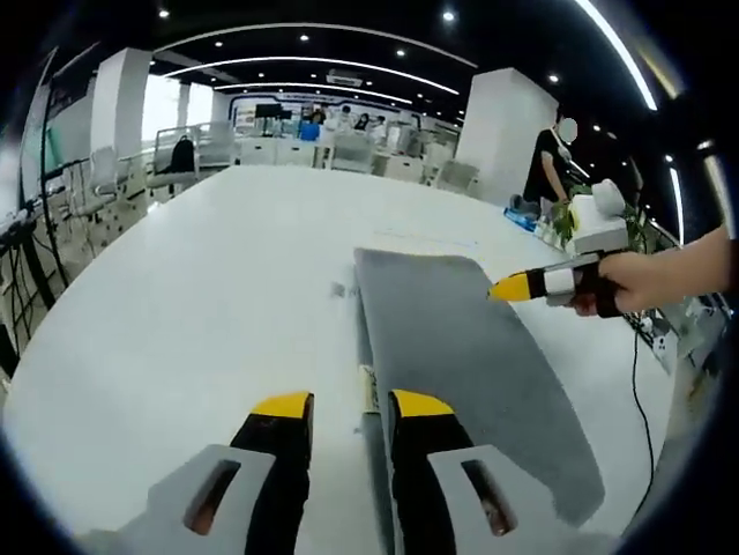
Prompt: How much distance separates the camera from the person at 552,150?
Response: Maybe 106 cm.

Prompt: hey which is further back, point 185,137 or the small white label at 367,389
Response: The more distant is point 185,137.

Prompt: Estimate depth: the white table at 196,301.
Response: Estimated at 20 cm.

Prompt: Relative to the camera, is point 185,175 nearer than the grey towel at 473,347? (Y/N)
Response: N

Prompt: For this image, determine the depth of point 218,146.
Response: Around 196 cm.

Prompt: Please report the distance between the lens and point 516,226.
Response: Looks like 80 cm.

